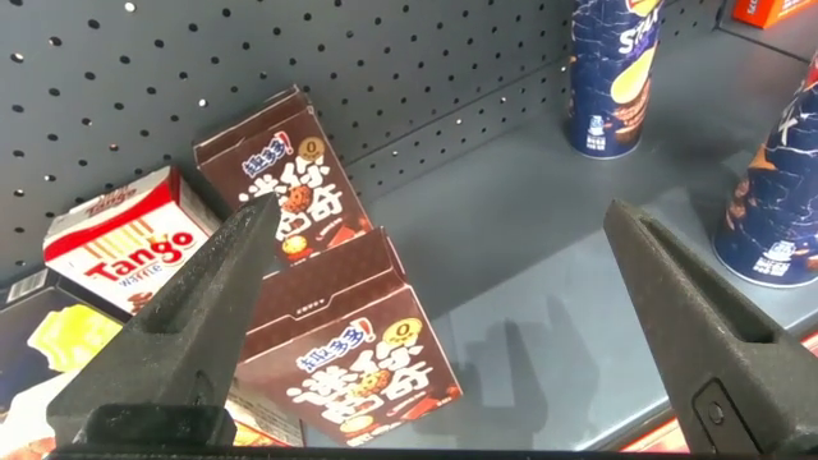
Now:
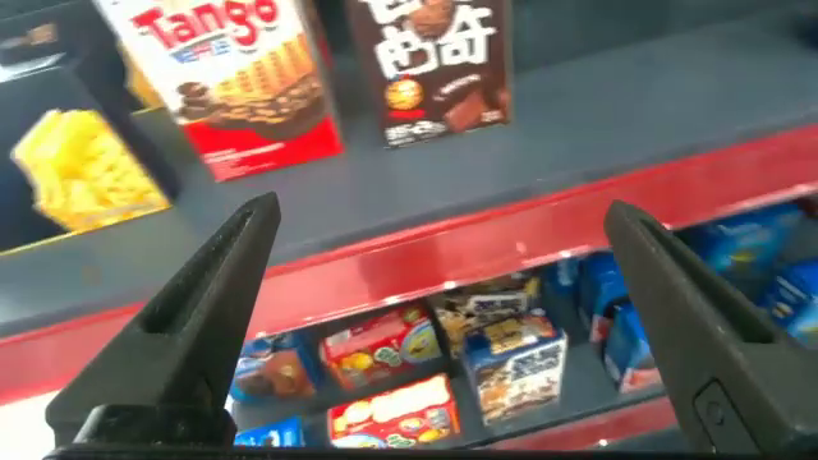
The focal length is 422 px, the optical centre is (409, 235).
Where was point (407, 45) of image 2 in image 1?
[351, 405]
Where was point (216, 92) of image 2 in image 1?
out of view
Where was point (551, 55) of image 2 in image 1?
[485, 271]
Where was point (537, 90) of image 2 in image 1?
[480, 335]
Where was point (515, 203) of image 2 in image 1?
out of view
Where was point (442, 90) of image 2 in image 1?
[392, 409]
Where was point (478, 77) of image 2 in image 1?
[424, 392]
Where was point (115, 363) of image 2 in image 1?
on the gripper
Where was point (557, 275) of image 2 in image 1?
hidden
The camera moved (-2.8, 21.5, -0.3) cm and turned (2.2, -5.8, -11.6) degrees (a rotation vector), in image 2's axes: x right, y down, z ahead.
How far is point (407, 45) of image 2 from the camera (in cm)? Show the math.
Same point in image 1: (351, 405)
Lens distortion: small
Without the rotation = (351, 405) rotated by (-2.2, 5.8, 11.6) degrees = (359, 411)
Parallax in y = 411 - 45 = 366 px
Pixels from centre = 411 - 235 = 176 px
Depth = (focal length * move down - pixels from centre * move ahead) / parallax = (422 * 21.5 - 176 * (-0.3)) / 366 = (9073 - (-52.8)) / 366 = 9125.8 / 366 = 24.9 cm
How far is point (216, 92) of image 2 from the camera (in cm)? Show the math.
Same point in image 1: out of view, so can't triangulate
Estimated depth ~ 25.9 cm
